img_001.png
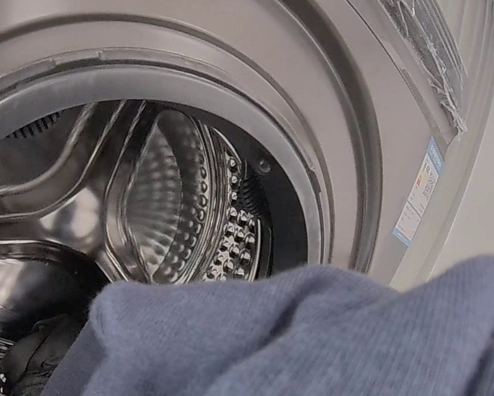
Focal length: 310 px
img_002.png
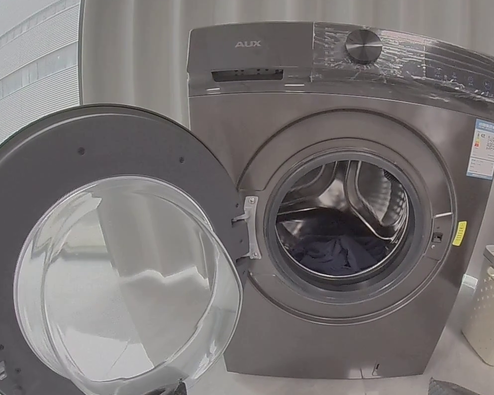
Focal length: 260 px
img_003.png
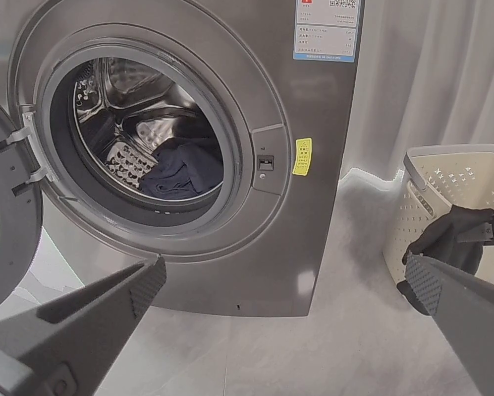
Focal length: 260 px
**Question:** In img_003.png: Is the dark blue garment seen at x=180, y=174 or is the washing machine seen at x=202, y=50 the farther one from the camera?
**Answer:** The dark blue garment is further away.

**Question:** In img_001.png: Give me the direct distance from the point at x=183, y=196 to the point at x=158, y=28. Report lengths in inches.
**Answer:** I get 15.0in.

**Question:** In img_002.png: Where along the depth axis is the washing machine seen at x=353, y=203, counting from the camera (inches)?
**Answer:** Roughly 29.1in.

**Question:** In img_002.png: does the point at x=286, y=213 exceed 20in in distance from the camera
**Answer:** yes

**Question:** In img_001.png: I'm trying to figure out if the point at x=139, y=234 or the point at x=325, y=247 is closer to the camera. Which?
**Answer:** It looks like the point at x=325, y=247 is nearer.

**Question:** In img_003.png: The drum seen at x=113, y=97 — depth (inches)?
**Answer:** Around 24.1in.

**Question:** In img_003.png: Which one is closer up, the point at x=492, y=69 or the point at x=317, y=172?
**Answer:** the point at x=317, y=172

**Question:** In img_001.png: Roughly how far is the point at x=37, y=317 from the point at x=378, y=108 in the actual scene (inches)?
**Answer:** 19.5in

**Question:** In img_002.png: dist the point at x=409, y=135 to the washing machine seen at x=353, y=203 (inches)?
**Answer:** About 14.3in apart.

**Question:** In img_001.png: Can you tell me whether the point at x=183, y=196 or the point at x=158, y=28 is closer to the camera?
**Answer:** the point at x=158, y=28

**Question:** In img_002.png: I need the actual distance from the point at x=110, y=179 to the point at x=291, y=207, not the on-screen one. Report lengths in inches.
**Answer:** They're about 22.6in apart.

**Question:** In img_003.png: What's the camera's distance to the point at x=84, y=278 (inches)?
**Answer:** Approximately 24.8in.

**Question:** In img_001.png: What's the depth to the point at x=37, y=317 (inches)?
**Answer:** The depth is 14.6in.

